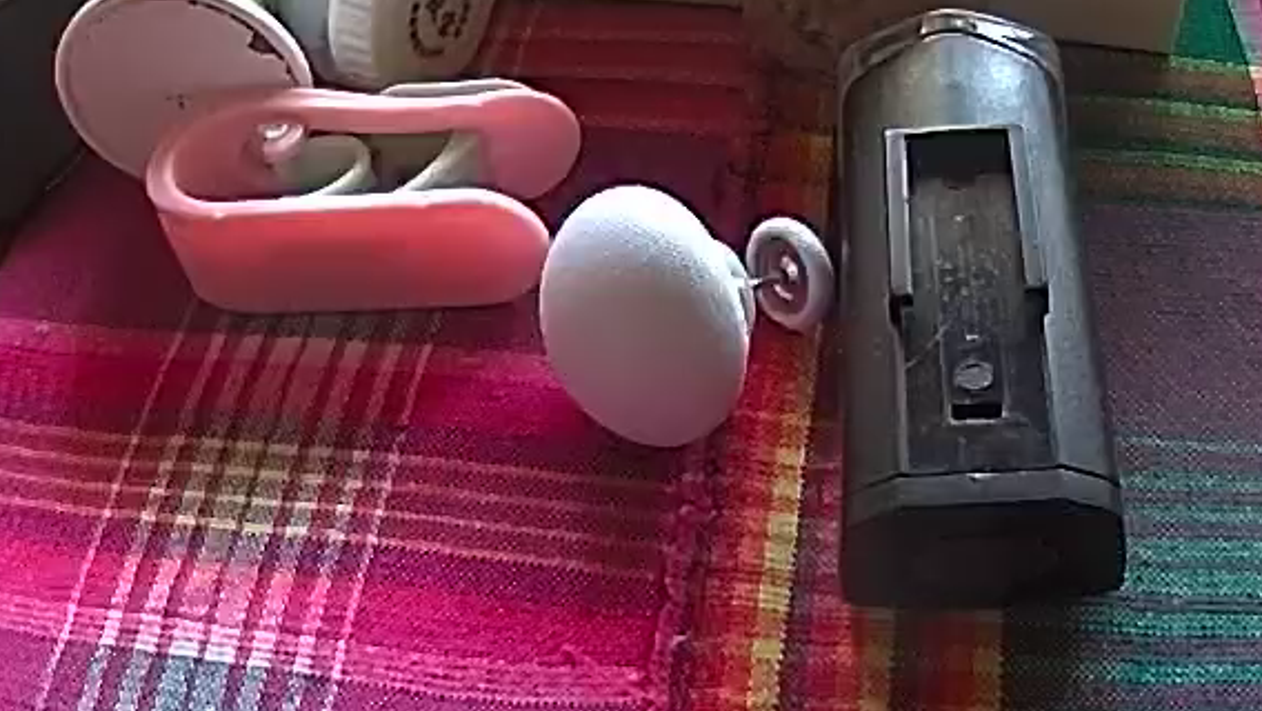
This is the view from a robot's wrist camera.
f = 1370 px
**Question:** The arm sets a ruler down so it separates the pink clamp from the white ball. Which side of the ruler is the pink clamp on in the image, left or right?
**Answer:** Left

**Question:** A crop window is centered on the pink clamp. To re-center it on the white ball, which way should it slide, left or right?
**Answer:** Right

**Question:** To move the black remote-like case near column 972, row 305 farther from the middle of the picture, which way would it have to go, right or left?
**Answer:** Right

